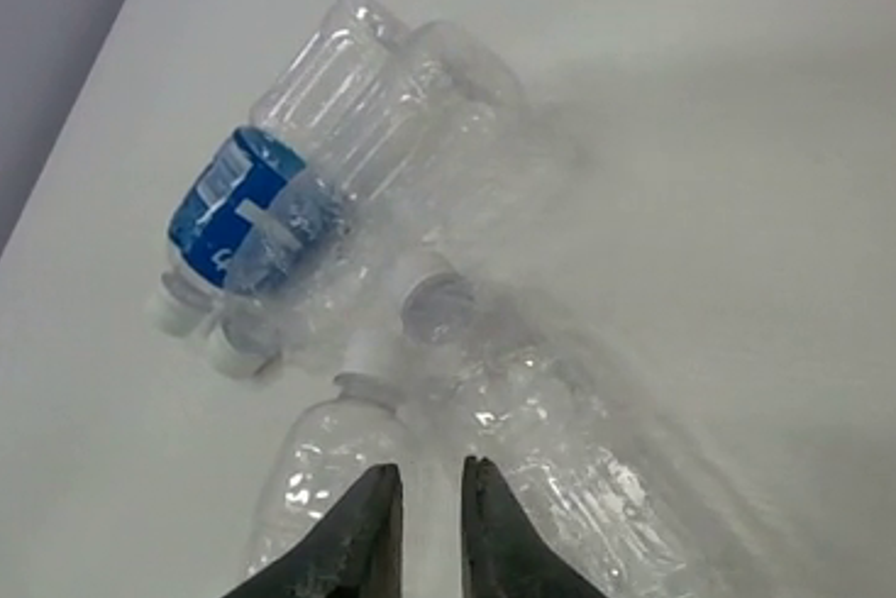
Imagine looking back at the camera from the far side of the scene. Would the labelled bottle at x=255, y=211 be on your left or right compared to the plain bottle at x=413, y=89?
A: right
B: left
A
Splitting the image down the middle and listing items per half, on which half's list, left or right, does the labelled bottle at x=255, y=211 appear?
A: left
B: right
A
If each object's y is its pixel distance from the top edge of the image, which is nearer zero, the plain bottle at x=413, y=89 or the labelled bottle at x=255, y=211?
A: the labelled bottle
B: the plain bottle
B
